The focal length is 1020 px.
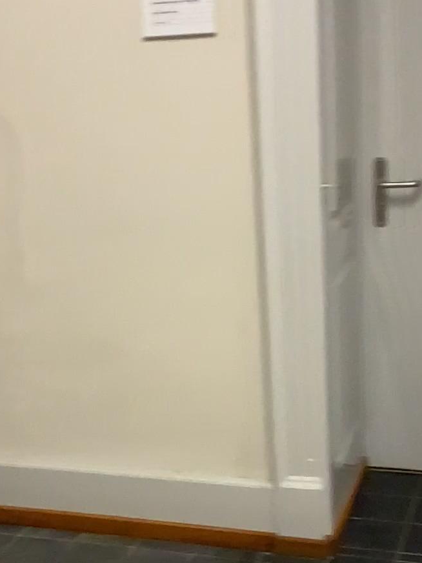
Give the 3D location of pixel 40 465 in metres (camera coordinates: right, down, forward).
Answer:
(-0.56, 0.60, 3.33)

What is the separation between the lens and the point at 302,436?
3139 millimetres

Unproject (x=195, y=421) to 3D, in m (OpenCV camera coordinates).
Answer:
(-0.05, 0.43, 3.13)

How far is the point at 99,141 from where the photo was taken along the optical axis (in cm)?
300

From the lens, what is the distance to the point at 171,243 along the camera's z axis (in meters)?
3.01

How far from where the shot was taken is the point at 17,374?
3291 mm

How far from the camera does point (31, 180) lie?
3.11 meters

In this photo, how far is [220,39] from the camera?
2820 millimetres

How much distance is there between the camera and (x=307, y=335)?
10.3ft

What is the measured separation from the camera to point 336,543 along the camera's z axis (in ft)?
10.2

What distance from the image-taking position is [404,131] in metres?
3.37

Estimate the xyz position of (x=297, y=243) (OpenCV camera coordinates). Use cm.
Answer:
(26, -11, 303)
